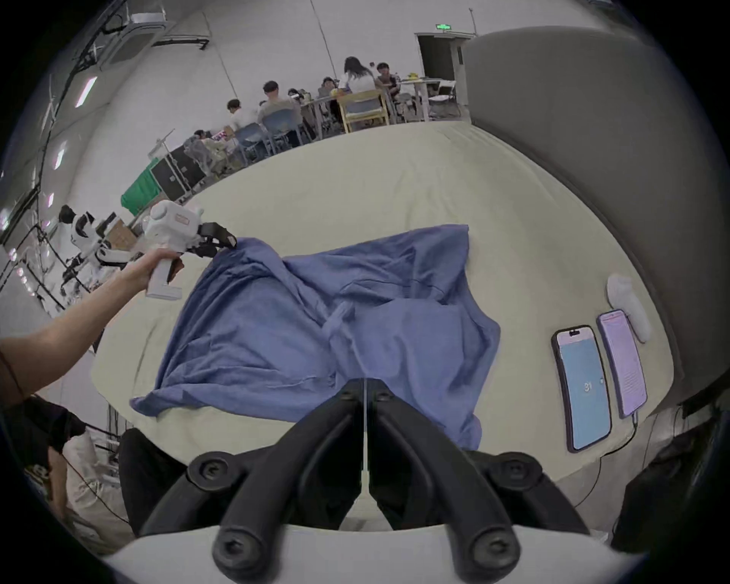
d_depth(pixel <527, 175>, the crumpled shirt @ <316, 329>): 15.6 cm.
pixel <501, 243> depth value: 32.3 cm.
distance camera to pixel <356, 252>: 35.8 cm.
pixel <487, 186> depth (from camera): 43.3 cm.
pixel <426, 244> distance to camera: 31.4 cm.
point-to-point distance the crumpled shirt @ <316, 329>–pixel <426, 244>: 20.2 cm.
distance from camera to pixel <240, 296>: 36.6 cm.
